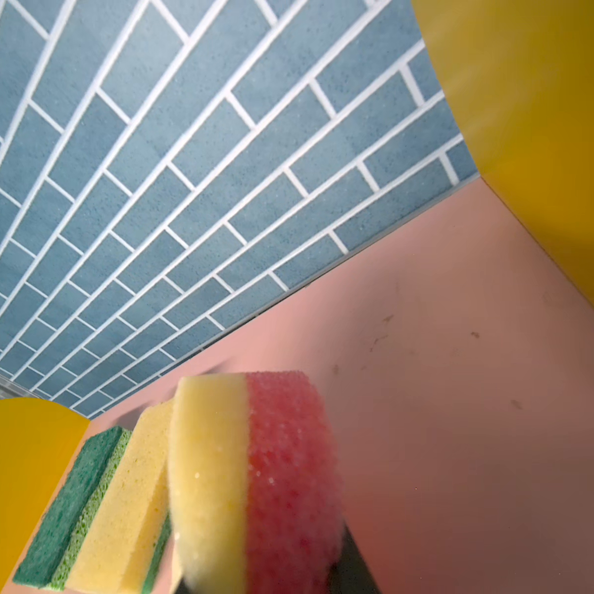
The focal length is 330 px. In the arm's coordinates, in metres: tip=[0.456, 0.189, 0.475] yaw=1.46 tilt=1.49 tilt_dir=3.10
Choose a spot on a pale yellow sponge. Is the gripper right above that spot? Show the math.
Pale yellow sponge: pixel (115, 558)
Where the gripper would land: (373, 572)
Gap right in the image ≈ -0.146 m
Gap up in the image ≈ 0.037 m
Image right, in the arm's axes = (cos(yaw), sin(yaw)) = (cos(1.46), sin(1.46)) = (0.111, 0.994)
Image up, in the arm's axes = (-sin(yaw), cos(yaw)) = (-0.994, 0.111)
Move = gap right × image right + gap up × image up = -0.146 × (0.111, 0.994) + 0.037 × (-0.994, 0.111) = (-0.053, -0.141) m
New position = tip + move = (0.456, 0.189) + (-0.053, -0.141) = (0.403, 0.048) m
Length of the move = √((-0.053)² + (-0.141)²) = 0.151 m
Lined up (within 0.02 m)? 0.151 ≥ 0.02, so no
